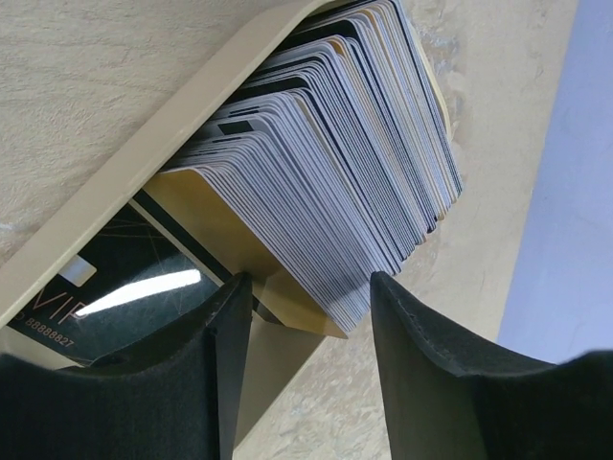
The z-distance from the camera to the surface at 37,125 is 13.1cm.
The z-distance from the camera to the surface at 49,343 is 14.5cm.
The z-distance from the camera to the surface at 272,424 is 23.3cm.
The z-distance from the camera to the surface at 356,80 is 12.8cm.
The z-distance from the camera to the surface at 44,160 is 13.4cm.
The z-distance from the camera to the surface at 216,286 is 17.6cm.
